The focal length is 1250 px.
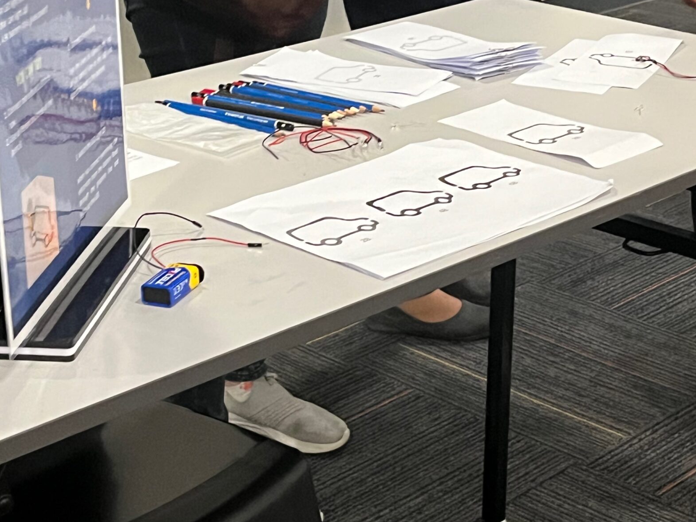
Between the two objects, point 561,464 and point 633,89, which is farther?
point 561,464

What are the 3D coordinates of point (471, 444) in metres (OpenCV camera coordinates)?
(0.21, 0.31, 2.09)

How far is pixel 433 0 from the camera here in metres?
2.25

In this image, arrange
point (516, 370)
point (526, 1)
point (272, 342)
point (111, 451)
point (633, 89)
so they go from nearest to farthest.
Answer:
point (272, 342) → point (111, 451) → point (633, 89) → point (526, 1) → point (516, 370)

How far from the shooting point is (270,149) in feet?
4.26

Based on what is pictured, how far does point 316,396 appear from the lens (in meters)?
2.23

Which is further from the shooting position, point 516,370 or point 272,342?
point 516,370

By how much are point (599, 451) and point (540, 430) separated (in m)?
0.11

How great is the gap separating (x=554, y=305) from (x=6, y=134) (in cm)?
188

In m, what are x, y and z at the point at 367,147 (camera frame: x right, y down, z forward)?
(0.02, -0.12, 1.30)

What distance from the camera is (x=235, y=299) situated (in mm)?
969

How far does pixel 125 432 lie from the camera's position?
1.18 m

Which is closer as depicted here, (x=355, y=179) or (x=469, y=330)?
(x=355, y=179)

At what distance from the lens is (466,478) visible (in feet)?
6.57

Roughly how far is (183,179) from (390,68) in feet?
1.42

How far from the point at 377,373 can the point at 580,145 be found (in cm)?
110

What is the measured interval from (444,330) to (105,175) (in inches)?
56.4

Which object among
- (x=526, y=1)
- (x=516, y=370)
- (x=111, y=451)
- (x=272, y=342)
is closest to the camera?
(x=272, y=342)

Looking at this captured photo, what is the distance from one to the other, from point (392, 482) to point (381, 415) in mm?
201

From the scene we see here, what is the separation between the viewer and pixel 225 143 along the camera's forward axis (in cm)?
131

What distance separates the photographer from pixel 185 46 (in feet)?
6.42

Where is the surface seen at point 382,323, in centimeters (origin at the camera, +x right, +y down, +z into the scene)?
(7, 12, 246)

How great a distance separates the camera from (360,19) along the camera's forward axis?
2311 millimetres
